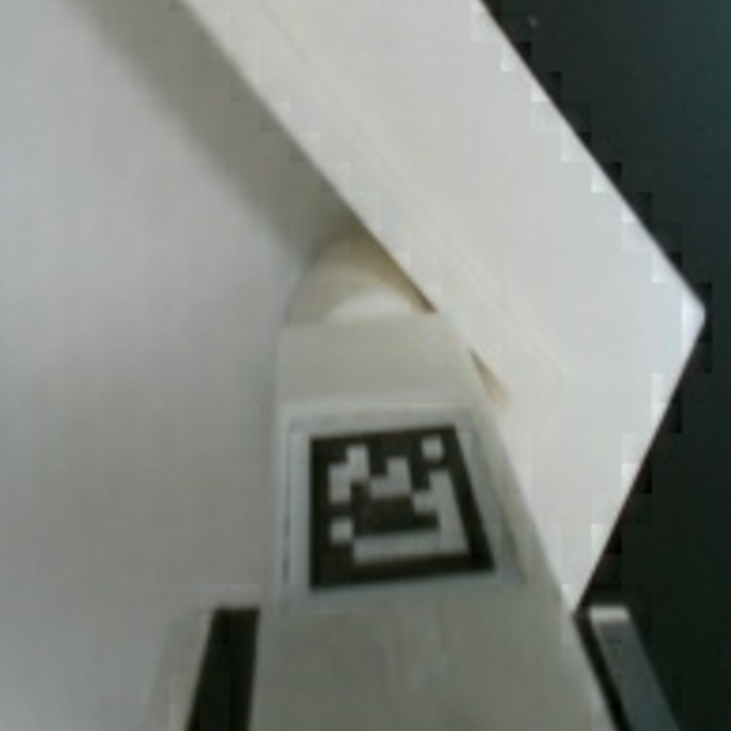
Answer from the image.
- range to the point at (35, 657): 14.3 cm
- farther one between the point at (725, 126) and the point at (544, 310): the point at (725, 126)
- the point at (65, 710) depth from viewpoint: 14.6 cm
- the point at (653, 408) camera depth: 11.8 cm
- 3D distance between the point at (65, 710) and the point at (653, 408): 13.9 cm
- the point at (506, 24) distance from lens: 12.7 cm
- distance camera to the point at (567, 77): 13.0 cm
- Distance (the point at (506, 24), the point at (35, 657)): 13.6 cm
